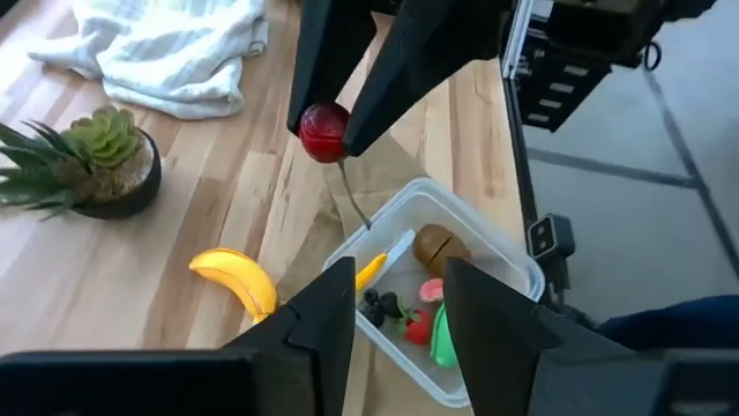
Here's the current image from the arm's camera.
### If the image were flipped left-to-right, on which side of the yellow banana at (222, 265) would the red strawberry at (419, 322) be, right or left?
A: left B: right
A

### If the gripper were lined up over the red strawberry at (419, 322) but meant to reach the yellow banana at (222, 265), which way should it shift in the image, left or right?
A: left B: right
A

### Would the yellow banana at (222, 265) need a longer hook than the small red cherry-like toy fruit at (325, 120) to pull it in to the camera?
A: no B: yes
B

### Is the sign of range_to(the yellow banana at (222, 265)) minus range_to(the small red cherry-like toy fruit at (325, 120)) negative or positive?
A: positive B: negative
A

